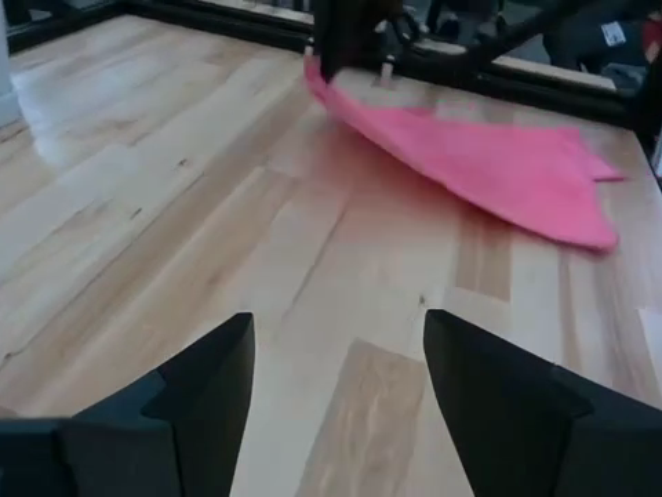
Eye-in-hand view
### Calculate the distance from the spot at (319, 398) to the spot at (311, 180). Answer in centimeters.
20.6 centimeters or so.

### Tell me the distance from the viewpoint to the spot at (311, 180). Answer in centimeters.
The depth is 38.8 centimeters.

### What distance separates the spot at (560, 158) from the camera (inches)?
Its depth is about 18.2 inches.

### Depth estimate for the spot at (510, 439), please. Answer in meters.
That's 0.072 meters.

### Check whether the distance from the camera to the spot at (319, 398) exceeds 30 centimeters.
Nope

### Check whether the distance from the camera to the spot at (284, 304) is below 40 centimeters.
Yep

